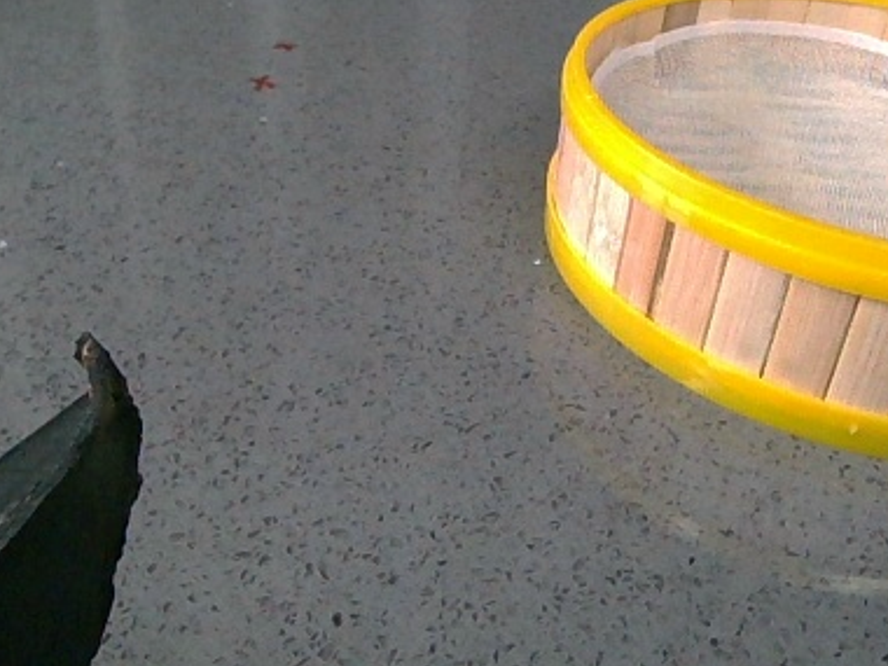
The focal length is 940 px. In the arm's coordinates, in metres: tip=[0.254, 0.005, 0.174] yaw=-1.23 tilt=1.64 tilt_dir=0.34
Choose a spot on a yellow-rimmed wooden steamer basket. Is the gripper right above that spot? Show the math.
Yellow-rimmed wooden steamer basket: at (802, 318)
Where the gripper would land: below the picture
Gap right in the picture ≈ 0.094 m
Gap up in the picture ≈ 0.133 m
Picture right, in the arm's axes = (cos(yaw), sin(yaw)) = (cos(-1.23), sin(-1.23)) = (0.334, -0.942)
Picture up, in the arm's axes = (-sin(yaw), cos(yaw)) = (0.942, 0.334)
Move = gap right × picture right + gap up × picture up = 0.094 × (0.334, -0.942) + 0.133 × (0.942, 0.334) = (0.157, -0.044) m
Target = tip + move = (0.254, 0.005) + (0.157, -0.044) = (0.411, -0.039) m
Distance to move = √(0.157² + (-0.044)²) = 0.163 m
Lined up (within 0.02 m)? 0.163 ≥ 0.02, so no
